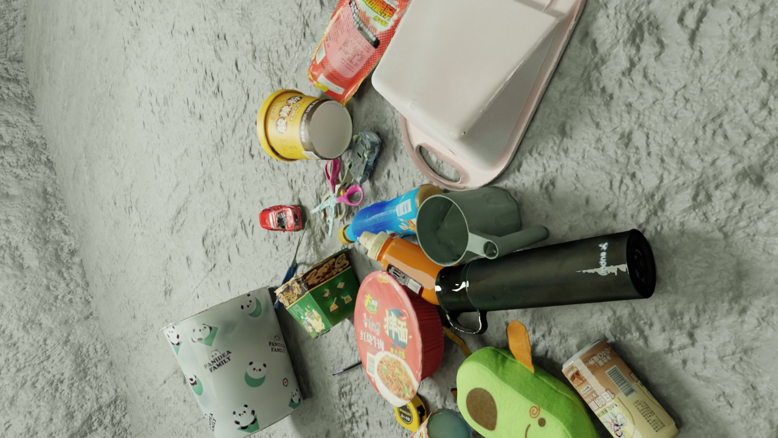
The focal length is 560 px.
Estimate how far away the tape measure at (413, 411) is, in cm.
87.6
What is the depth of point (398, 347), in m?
0.784
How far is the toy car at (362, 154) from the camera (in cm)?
85.8
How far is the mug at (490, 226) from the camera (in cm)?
65.9
